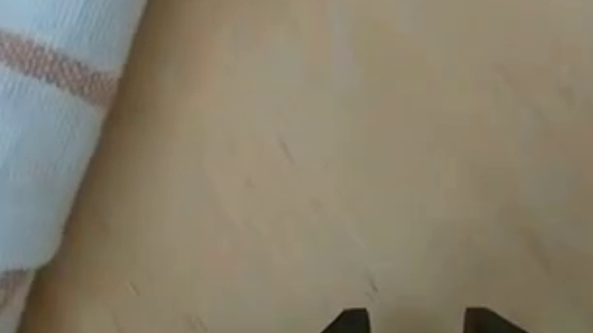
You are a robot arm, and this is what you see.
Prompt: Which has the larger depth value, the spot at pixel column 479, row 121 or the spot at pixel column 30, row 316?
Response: The spot at pixel column 30, row 316.

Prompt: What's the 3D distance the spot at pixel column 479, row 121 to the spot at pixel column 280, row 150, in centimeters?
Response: 4.2 centimeters.

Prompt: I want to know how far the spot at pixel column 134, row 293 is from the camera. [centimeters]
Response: 14.1 centimeters.

